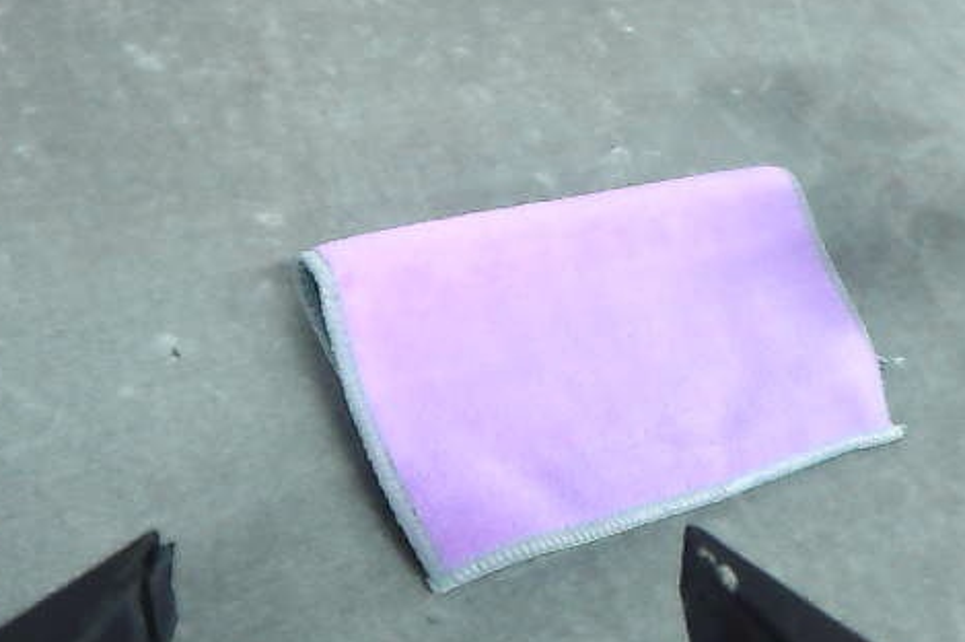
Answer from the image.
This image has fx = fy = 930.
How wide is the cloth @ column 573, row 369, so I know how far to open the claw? Maybe 132 millimeters.
